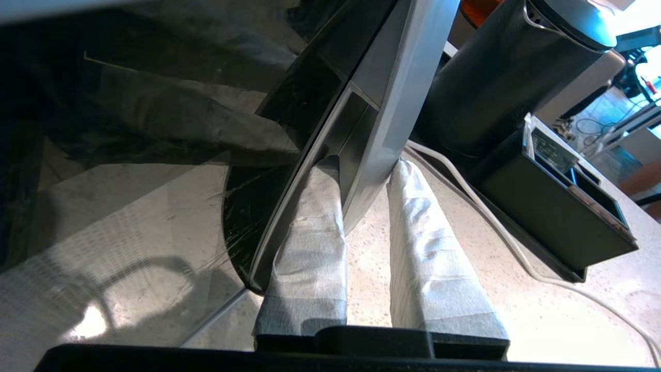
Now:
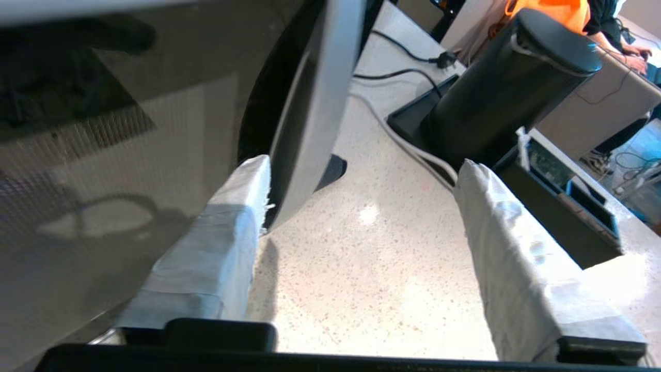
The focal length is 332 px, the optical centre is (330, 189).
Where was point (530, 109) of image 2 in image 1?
[536, 91]
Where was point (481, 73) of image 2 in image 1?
[482, 51]
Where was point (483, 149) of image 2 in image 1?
[481, 138]
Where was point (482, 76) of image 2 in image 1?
[483, 55]
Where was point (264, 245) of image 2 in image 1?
hidden
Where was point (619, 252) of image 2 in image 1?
[635, 246]
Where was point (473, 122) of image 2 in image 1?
[472, 108]
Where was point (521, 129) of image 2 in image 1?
[528, 116]
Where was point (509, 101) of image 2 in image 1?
[516, 83]
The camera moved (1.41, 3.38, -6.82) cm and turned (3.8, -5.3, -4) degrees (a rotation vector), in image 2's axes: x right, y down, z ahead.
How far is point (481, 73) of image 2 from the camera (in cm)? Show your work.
In image 1: (482, 51)
Lens distortion: small
Corrected for the turn = (482, 51) rotated by (-3.8, 5.3, 4) degrees = (525, 82)
Shift in x = 525 − 481 = 44 px
Pixels from centre = 525 − 330 = 195 px
Depth = (focal length × move right − pixels from centre × move ahead) / shift = (332 × 1.41 − 195 × (-6.82)) / 44 = (468.12 − (-1329.9)) / 44 = 1798.02 / 44 = 40.9 cm
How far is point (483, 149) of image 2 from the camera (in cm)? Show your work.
In image 1: (481, 138)
Lens distortion: small
Corrected for the turn = (481, 138) rotated by (-3.8, 5.3, 4) degrees = (521, 171)
Shift in x = 521 − 483 = 38 px
Pixels from centre = 521 − 330 = 191 px
Depth = (focal length × move right − pixels from centre × move ahead) / shift = (332 × 1.41 − 191 × (-6.82)) / 38 = (468.12 − (-1302.62)) / 38 = 1770.74 / 38 = 46.6 cm
